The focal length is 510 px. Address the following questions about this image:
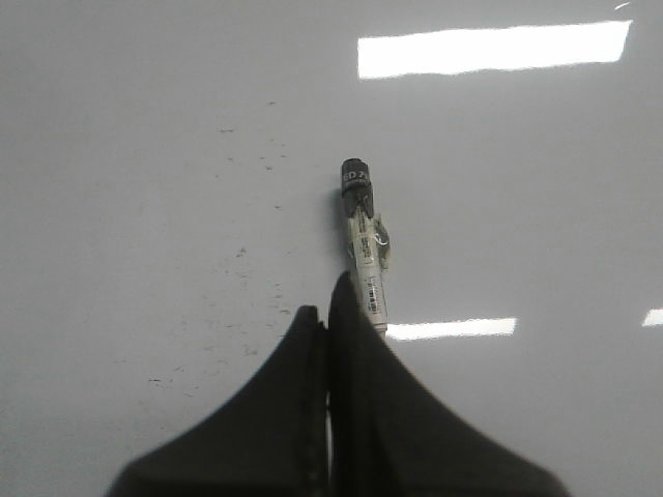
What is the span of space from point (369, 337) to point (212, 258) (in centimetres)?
26.7

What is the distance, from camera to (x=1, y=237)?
0.35 meters

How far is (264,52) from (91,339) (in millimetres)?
238

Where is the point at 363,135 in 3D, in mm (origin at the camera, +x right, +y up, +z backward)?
(23, 69, -379)

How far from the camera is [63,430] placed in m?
0.32

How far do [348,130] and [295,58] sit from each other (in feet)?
0.23

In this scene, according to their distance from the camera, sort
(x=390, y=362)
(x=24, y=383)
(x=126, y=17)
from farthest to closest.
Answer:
(x=126, y=17)
(x=24, y=383)
(x=390, y=362)

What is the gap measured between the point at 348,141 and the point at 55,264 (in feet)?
0.72

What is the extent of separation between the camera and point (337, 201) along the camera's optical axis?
36.5cm

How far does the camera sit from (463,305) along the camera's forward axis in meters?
0.35

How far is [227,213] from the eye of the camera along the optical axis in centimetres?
35.9

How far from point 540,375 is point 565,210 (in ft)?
0.39

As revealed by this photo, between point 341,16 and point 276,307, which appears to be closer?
point 276,307

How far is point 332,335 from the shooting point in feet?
0.37

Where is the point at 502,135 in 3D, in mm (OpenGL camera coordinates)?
(128, 69, -383)

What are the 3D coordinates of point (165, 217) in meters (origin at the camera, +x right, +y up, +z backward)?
(-0.116, 0.007, -0.356)

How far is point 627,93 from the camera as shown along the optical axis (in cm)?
39.4

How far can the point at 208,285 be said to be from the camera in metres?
0.35

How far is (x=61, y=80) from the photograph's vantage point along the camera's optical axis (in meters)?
0.38

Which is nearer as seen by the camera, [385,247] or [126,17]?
[385,247]

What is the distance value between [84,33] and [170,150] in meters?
0.12

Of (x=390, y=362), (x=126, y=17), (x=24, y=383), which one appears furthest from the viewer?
(x=126, y=17)

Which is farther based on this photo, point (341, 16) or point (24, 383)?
point (341, 16)
